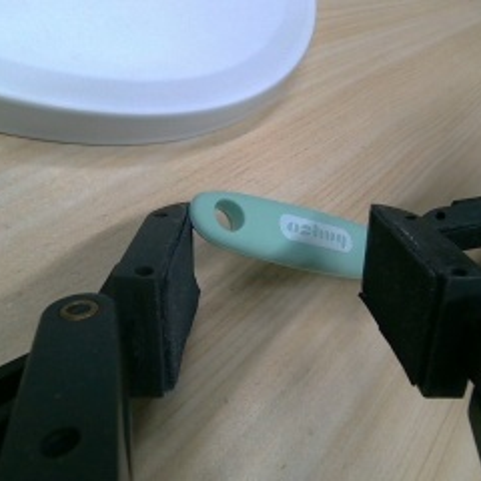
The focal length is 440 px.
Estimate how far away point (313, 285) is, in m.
0.132
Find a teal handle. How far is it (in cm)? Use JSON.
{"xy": [285, 235], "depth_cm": 9.8}
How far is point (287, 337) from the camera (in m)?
0.120
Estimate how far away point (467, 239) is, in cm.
13.8
